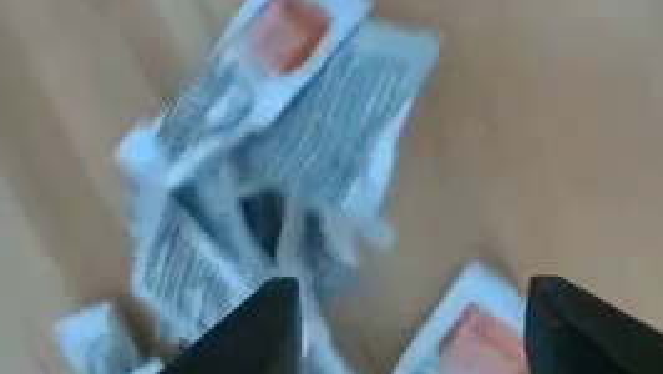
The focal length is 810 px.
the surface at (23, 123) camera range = 224 mm
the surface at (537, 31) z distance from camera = 155 mm
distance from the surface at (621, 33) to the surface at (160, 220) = 102 mm
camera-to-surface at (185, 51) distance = 194 mm
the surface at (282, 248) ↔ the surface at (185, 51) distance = 56 mm
